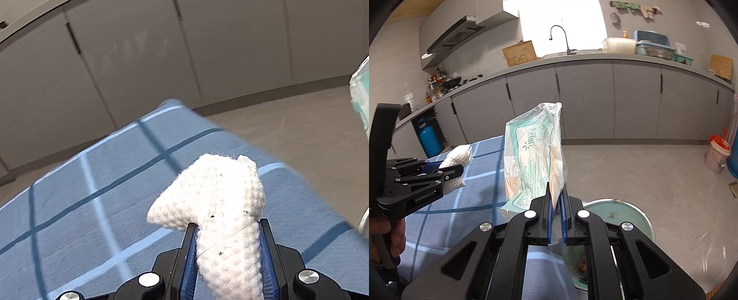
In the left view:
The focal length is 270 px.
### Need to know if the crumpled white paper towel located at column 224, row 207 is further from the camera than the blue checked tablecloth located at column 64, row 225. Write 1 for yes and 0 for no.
0

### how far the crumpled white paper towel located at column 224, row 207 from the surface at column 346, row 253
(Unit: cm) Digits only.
14.2

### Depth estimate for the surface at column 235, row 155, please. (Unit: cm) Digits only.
30.0

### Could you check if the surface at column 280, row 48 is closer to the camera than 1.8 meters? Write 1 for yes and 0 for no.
1

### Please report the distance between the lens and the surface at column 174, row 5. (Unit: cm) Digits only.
90.3

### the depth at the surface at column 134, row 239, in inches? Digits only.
10.0

